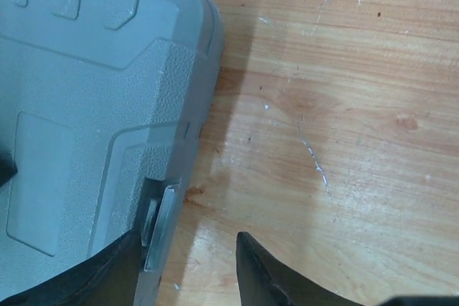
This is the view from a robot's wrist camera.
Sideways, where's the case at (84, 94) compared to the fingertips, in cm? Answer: Close to 4.4 cm left.
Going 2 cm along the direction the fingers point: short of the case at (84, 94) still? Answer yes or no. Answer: Yes.
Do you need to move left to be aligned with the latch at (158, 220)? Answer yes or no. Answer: Yes.
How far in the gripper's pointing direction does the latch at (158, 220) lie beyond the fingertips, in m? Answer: Around 0.010 m forward.
